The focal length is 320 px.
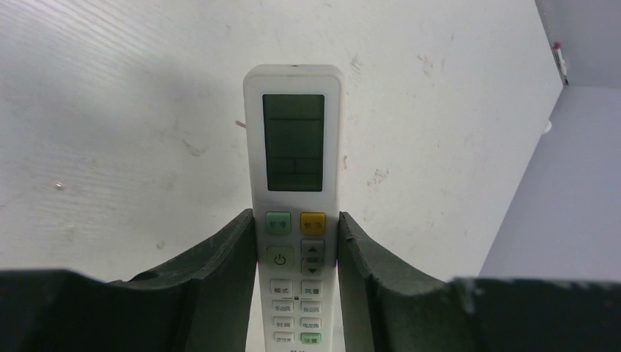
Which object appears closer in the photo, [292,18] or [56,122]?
[56,122]

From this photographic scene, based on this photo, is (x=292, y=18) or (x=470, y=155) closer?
(x=292, y=18)

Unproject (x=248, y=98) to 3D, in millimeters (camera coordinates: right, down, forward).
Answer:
(-20, -27, 106)

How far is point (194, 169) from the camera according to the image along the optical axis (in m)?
0.236

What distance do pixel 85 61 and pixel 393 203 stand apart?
35.3cm

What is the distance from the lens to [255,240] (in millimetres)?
128

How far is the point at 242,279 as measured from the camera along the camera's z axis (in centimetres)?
10.2

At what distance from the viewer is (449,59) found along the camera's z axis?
397 millimetres

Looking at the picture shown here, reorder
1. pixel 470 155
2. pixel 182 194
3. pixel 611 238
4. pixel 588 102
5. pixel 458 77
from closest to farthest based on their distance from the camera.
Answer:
pixel 182 194 → pixel 458 77 → pixel 470 155 → pixel 611 238 → pixel 588 102

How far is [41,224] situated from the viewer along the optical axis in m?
0.188

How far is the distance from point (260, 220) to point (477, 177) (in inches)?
21.28

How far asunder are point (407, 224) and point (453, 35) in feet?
0.833

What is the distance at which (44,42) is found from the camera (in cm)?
16.4

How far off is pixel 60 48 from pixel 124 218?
0.356ft

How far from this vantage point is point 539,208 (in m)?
0.748

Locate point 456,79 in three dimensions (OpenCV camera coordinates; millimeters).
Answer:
(197, -134, 421)

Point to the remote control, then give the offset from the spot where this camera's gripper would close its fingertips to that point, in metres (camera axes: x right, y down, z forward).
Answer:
(293, 147), offset (0.000, -0.028, -0.036)

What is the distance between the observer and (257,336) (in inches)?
13.24
